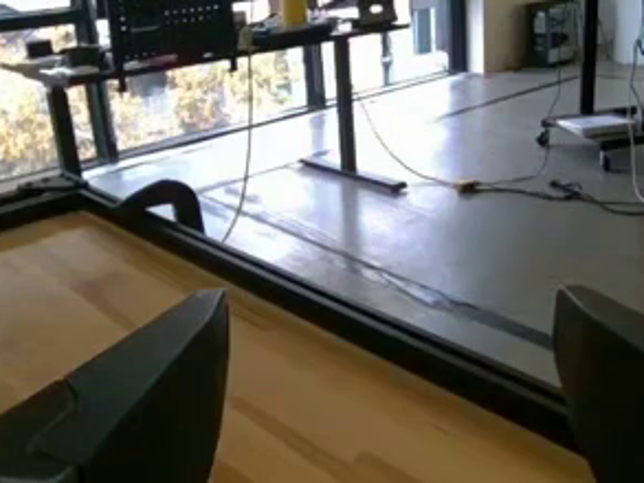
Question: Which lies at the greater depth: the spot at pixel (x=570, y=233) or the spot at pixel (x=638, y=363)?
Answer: The spot at pixel (x=570, y=233)

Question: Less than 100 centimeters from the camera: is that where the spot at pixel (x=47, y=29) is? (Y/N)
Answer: N

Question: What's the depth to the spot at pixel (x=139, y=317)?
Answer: 52 centimeters

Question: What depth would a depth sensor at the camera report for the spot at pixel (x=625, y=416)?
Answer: 9 centimeters

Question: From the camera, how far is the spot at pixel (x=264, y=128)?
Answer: 382 centimeters

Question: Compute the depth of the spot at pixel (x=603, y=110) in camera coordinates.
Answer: 367 centimeters

